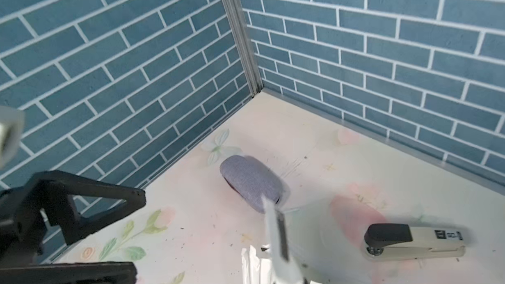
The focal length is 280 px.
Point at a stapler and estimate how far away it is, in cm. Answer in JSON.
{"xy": [393, 240], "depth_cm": 41.8}
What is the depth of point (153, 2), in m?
0.592
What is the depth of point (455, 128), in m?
0.521
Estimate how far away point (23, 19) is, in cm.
45.4
